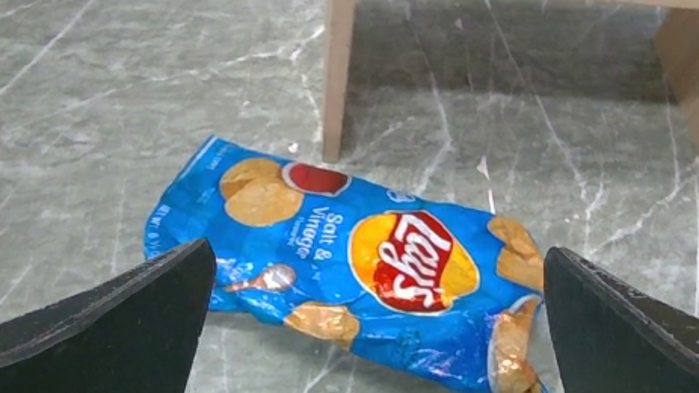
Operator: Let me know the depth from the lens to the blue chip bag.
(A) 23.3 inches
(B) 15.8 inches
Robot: (B) 15.8 inches
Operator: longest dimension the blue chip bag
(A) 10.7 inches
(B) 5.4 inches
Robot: (A) 10.7 inches
